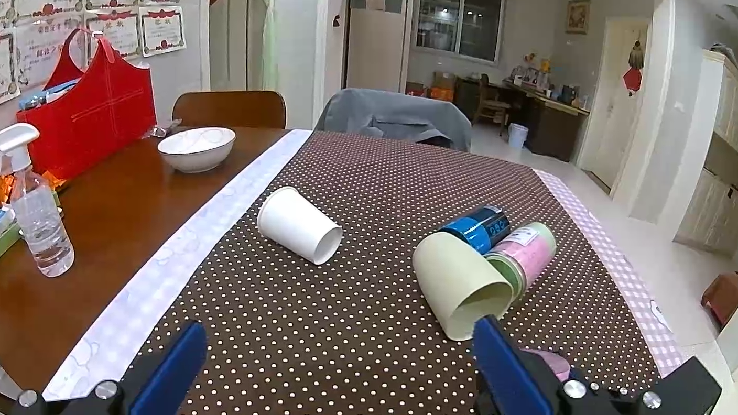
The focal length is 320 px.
The real width of the white paper cup near (x=300, y=225) is roughly 2.4in.
The image puts the cloth near (x=315, y=350) at a depth of 11.1in.
The range from the camera to the blue cup near (x=478, y=227) is 14.3in.
The pink-labelled cup near (x=528, y=253) appears at a camera distance of 12.7in.
Based on the photo, the length of the white paper cup near (x=300, y=225) is estimated at 4.1in.
Comparing the pale green cup near (x=462, y=280) and the red bag near (x=90, y=120), the more distant object is the red bag.
The distance of the red bag near (x=90, y=120) from the pink-labelled cup near (x=528, y=253) is about 36.1in.
